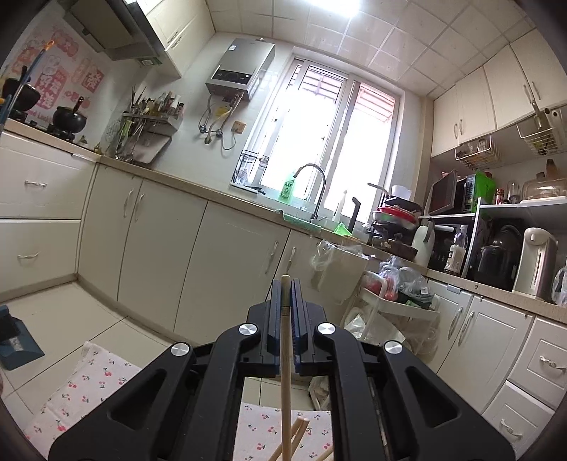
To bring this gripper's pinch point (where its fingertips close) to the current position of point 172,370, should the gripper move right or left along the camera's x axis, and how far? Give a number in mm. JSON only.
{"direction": "left", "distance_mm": 36}

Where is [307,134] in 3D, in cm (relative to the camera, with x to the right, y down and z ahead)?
(19.9, -75.2, 158.4)

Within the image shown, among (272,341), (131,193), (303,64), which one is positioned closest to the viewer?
(272,341)

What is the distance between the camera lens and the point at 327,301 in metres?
0.882

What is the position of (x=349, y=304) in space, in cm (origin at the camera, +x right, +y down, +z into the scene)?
(27.9, 30.1, 83.2)

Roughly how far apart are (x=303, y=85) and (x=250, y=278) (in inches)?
64.66

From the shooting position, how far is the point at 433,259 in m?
1.073

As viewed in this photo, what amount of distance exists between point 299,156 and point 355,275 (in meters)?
1.085

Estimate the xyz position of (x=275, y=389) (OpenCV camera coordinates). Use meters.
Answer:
(-0.031, 0.770, 0.858)

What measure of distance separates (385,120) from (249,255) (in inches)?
65.35

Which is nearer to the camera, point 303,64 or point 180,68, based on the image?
point 180,68

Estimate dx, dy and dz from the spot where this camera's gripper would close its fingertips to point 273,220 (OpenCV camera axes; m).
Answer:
(-0.034, -0.075, 0.764)

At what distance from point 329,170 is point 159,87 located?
1.613m

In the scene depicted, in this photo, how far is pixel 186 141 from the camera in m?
1.399

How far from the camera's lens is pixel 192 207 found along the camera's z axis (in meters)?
0.885

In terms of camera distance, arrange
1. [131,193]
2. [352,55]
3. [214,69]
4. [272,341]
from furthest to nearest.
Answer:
[352,55] → [214,69] → [131,193] → [272,341]

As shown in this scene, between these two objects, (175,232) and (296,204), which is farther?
(296,204)

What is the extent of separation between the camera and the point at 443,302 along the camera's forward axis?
734 mm

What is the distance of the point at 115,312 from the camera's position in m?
0.872

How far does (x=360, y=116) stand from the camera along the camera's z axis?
1.595 m

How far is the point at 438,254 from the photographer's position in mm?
1051

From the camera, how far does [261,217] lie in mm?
894

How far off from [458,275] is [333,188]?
105.3 cm

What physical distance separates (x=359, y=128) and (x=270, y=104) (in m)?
0.755

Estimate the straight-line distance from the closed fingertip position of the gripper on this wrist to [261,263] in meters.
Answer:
0.779

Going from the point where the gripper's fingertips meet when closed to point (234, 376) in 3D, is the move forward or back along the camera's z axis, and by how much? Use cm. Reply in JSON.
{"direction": "back", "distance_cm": 7.3}

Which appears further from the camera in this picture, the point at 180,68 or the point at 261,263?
the point at 180,68
